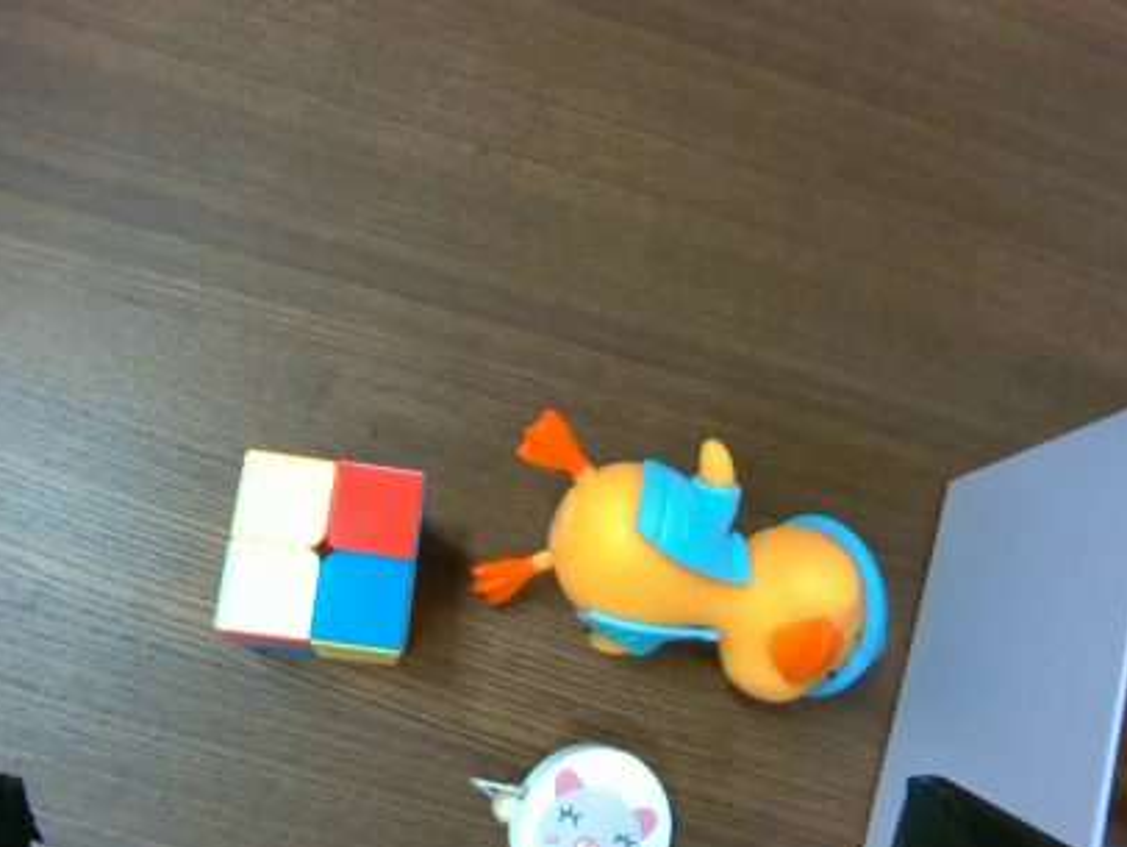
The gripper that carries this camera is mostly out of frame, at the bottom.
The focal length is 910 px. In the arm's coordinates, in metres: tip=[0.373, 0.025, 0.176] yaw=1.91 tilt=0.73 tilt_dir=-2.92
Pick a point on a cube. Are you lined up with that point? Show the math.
Cube: at (365, 581)
Spot straight below the gripper: (396, 772)
Offset right in the image ≈ -0.011 m
Offset up in the image ≈ 0.050 m
Image right, in the arm's axes = (cos(yaw), sin(yaw)) = (cos(1.91), sin(1.91)) = (-0.333, 0.943)
Image up, in the arm's axes = (-sin(yaw), cos(yaw)) = (-0.943, -0.333)
Move = offset right × image right + offset up × image up = -0.011 × (-0.333, 0.943) + 0.050 × (-0.943, -0.333) = (-0.043, -0.027) m
Goal = tip + move = (0.373, 0.025) + (-0.043, -0.027) = (0.330, -0.002) m
Distance to move = √((-0.043)² + (-0.027)²) = 0.051 m
Lined up (within 0.02 m)? 0.051 ≥ 0.02, so no
